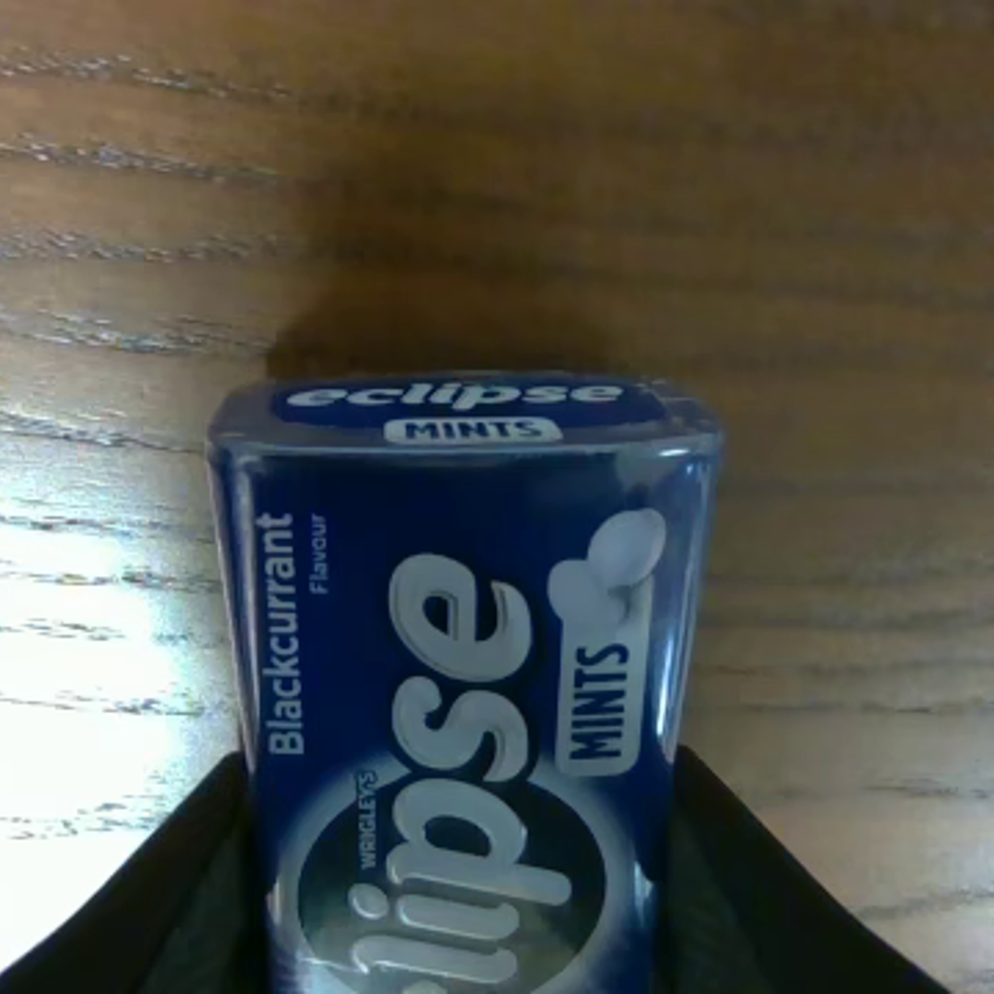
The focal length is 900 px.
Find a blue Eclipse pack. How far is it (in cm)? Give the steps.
Pixel: (468, 509)
Opposite edges: (238, 683), (683, 683)
Apparent span = 683 - 238 = 445 px
Physical span ≈ 3.5 cm
Distance = focal length · physical span / apparent span = 900 · 3.5 / 445 = 7.1 cm
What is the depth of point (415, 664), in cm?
6.8
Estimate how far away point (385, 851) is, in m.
0.073
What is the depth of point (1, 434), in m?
0.084
